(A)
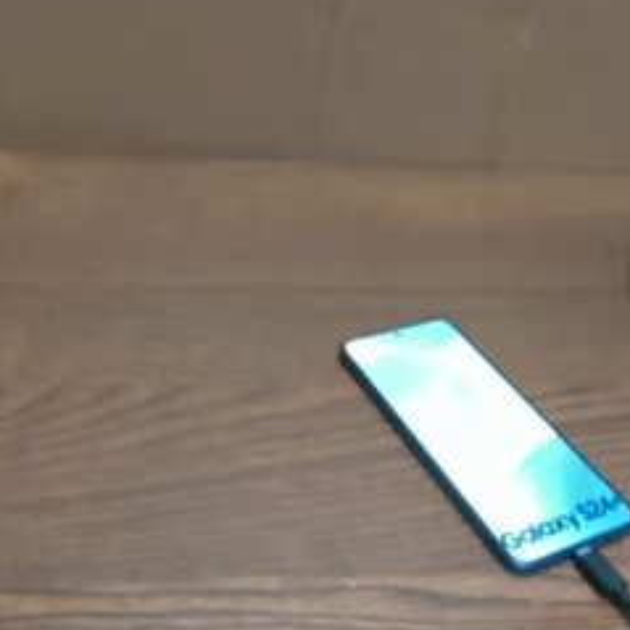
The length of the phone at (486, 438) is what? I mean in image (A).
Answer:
Probably 0.156 metres.
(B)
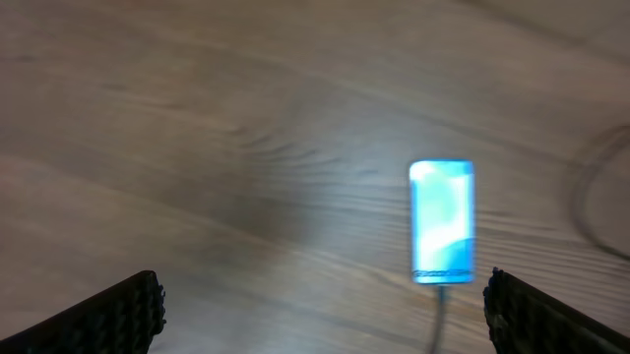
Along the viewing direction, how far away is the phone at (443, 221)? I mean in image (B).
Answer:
Estimated at 0.406 metres.
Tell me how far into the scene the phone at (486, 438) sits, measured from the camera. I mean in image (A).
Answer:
The camera is 0.430 metres from the phone at (486, 438).
